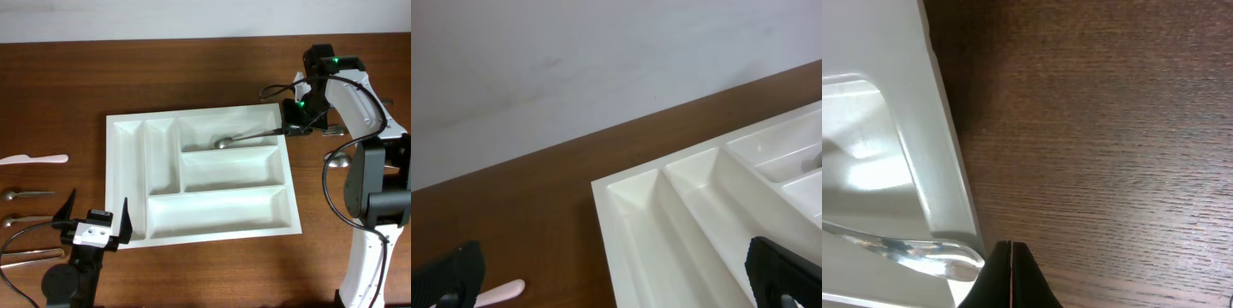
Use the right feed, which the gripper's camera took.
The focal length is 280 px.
Which has the lower depth value, point x=1001, y=140 or point x=1069, y=12?
[1] point x=1069, y=12
[2] point x=1001, y=140
Answer: [1]
Compute the depth of point x=878, y=160 in camera coordinates.
[1] 28.2 cm
[2] 53.8 cm
[3] 14.8 cm
[4] 7.8 cm
Answer: [3]
Report the depth value at point x=1123, y=105.
[1] 5.4 cm
[2] 7.7 cm
[3] 11.1 cm
[4] 15.9 cm
Answer: [3]
Please report how much more distance separates the camera from point x=1208, y=282 than from point x=1045, y=79.
[1] 1.3 cm
[2] 2.8 cm
Answer: [2]
